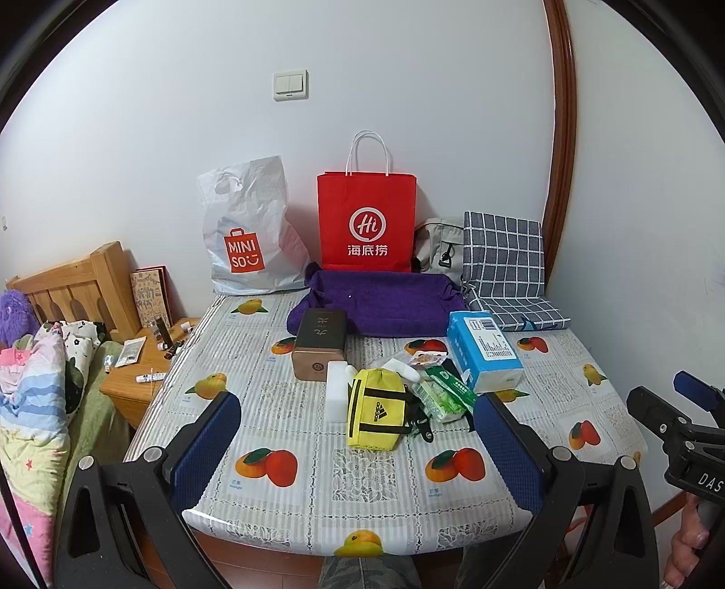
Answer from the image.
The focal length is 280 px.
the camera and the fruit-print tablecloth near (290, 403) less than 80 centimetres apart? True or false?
true
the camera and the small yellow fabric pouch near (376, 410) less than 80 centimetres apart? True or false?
true
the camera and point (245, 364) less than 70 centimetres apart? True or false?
true
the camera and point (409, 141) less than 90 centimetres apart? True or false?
true
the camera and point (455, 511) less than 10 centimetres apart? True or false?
false
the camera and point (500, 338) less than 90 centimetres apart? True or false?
true
